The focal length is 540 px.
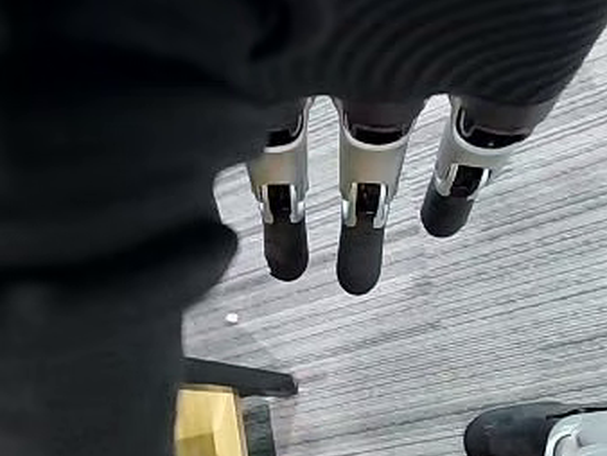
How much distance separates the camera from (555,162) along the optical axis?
0.547 metres

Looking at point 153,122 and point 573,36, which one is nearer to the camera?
point 153,122

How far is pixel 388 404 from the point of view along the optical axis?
552mm

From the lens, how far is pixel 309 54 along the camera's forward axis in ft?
0.196

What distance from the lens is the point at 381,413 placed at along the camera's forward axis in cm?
55.2

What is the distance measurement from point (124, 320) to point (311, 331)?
0.572m

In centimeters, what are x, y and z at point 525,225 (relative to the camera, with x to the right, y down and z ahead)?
(22.2, -0.2, 54.2)

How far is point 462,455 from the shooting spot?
507mm

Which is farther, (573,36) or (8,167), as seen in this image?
(573,36)

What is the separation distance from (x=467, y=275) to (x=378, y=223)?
424 millimetres

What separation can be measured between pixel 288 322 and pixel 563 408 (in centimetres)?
30.6

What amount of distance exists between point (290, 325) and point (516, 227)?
0.271m

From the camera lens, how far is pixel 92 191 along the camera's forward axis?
0.046 m

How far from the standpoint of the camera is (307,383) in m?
0.599

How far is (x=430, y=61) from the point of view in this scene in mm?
68

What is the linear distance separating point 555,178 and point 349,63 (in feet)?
1.760

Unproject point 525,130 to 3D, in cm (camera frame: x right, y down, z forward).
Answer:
(4.4, -1.9, 10.9)

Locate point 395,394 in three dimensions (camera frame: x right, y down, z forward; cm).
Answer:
(9.7, 17.5, 55.2)

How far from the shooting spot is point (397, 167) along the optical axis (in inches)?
5.38

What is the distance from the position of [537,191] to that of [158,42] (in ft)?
1.836
